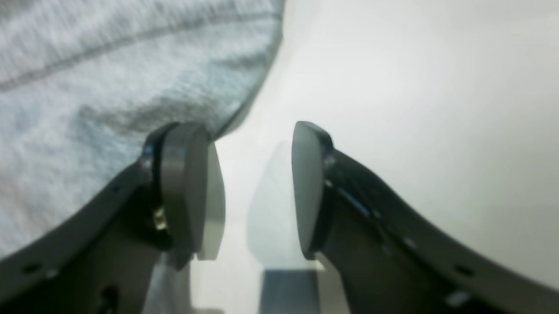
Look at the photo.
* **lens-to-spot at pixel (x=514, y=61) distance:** 129 millimetres
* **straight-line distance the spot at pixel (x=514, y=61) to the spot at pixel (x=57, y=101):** 184 millimetres
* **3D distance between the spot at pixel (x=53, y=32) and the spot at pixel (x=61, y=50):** 8 millimetres
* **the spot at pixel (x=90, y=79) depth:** 117 millimetres
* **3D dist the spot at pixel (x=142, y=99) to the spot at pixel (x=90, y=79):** 24 millimetres
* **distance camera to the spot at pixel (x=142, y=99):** 114 millimetres
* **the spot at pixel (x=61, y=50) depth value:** 116 millimetres
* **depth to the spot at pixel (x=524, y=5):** 133 millimetres
